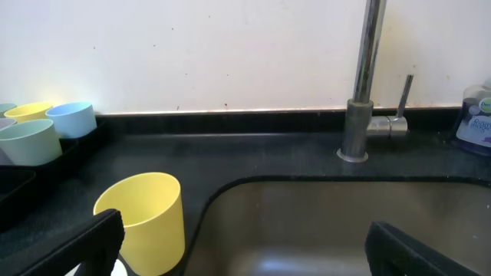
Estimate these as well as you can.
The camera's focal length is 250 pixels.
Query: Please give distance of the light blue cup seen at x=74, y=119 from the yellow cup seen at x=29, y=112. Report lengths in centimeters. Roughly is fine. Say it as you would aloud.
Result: thirteen centimetres
